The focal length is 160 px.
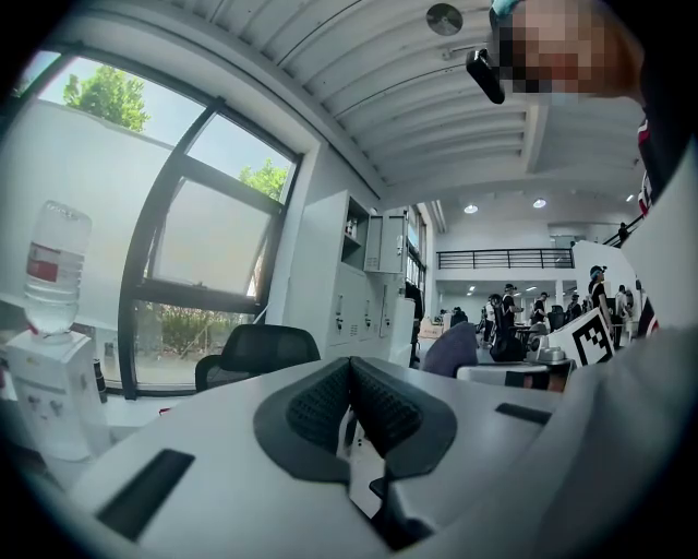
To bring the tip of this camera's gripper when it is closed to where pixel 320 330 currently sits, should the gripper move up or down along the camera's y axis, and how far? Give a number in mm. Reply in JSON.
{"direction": "down", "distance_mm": 241}

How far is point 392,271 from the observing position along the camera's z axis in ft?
3.543

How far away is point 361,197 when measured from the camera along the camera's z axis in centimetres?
202.2

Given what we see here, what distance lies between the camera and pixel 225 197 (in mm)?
1077

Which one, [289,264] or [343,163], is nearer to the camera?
[289,264]

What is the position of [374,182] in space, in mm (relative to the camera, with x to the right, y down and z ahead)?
(344, -1310, 2127)

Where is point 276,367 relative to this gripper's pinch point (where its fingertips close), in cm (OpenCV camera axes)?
(-28.9, 29.6, 44.2)

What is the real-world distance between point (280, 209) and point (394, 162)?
1.620 metres

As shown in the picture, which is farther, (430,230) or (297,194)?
(430,230)

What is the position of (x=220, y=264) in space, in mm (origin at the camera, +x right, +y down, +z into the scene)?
(-1050, -91, 1140)

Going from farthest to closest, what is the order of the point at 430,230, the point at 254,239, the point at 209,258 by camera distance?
the point at 430,230 → the point at 254,239 → the point at 209,258

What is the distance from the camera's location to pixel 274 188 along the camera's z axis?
55.94 inches

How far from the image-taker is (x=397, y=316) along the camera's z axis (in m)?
1.635

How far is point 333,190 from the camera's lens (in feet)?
5.116

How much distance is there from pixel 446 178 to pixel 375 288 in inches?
74.37

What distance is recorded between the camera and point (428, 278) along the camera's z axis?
233.60 inches

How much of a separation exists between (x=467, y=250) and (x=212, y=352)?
25.738 feet

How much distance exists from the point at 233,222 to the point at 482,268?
7.776 m

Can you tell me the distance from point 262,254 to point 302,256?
0.584 meters

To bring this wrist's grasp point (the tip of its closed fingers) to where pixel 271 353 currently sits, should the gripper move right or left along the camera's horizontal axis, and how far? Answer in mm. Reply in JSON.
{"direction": "left", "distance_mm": 309}

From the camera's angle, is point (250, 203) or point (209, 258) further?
point (250, 203)

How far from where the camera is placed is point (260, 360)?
53.0 cm

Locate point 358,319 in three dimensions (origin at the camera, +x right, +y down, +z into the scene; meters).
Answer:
(0.053, 0.285, 1.060)

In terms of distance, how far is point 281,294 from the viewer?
1.156 meters

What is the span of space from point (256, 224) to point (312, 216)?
609 mm

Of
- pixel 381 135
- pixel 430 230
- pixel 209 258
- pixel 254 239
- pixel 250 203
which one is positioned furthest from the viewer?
pixel 430 230

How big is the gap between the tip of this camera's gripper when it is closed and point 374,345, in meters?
1.260
